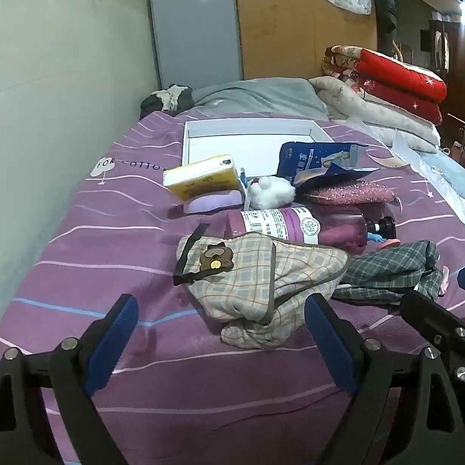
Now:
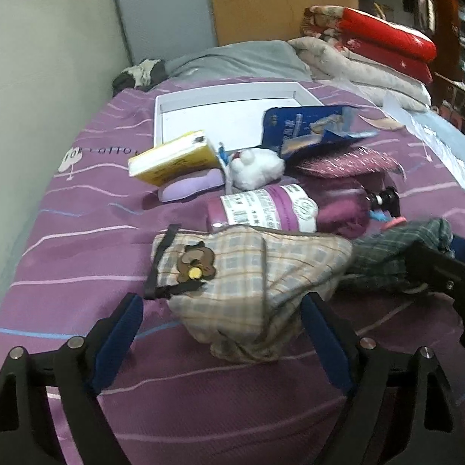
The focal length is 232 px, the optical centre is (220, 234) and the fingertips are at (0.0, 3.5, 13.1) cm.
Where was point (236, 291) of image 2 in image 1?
[249, 279]
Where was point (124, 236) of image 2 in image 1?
[153, 235]
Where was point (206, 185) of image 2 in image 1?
[228, 202]
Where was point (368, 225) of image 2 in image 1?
[364, 246]
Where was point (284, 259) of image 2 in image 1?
[290, 259]
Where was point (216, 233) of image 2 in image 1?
[235, 237]
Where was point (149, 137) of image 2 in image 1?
[177, 158]
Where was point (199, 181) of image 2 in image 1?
[222, 198]
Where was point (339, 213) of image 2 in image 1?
[339, 235]
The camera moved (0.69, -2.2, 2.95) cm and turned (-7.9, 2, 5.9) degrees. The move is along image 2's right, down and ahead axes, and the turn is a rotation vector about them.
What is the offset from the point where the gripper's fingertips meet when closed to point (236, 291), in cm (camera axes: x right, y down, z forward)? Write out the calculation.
In image 1: (249, 279)
Lens distortion: small
Without the rotation = (249, 279) rotated by (7.9, -2, -5.9) degrees = (243, 244)
Shift in y = 244 - 291 = -47 px
Pixels from centre = 244 - 234 = 10 px
Depth = (focal length × move down - pixels from centre × move ahead) / shift = (232 × (-2.2) - 10 × 2.95) / (-47) = (-510.4 - 29.5) / (-47) = -539.9 / (-47) = 11.5 cm
Right of the camera = (x - centre x) × depth / focal length = (236 - 220) × 11.5 / 232 = 0.8 cm
Down from the camera = (y - centre y) × depth / focal length = (291 - 234) × 11.5 / 232 = 2.8 cm
From the fingertips = (right, down, depth) - fingertips = (0.8, 2.8, 11.5) - (0.0, 3.5, 13.1) = (0.8, -0.7, -1.6) cm
Would closing now pinch that exact spot? maybe
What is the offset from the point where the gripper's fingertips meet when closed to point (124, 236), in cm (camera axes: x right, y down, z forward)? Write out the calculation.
In image 1: (153, 235)
Lens distortion: small
Without the rotation = (153, 235) rotated by (7.9, -2, -5.9) degrees = (142, 210)
Shift in y = 210 - 236 = -26 px
Pixels from centre = 210 - 234 = -24 px
Depth = (focal length × move down - pixels from centre × move ahead) / shift = (232 × (-2.2) - (-24) × 2.95) / (-26) = (-510.4 - (-70.8)) / (-26) = -439.6 / (-26) = 16.9 cm
Right of the camera ≈ -7.5 cm
Down from the camera ≈ 0.2 cm
From the fingertips = (right, down, depth) - fingertips = (-7.5, 0.2, 16.9) - (0.0, 3.5, 13.1) = (-7.5, -3.3, 3.8) cm
Would closing now pinch that exact spot? no
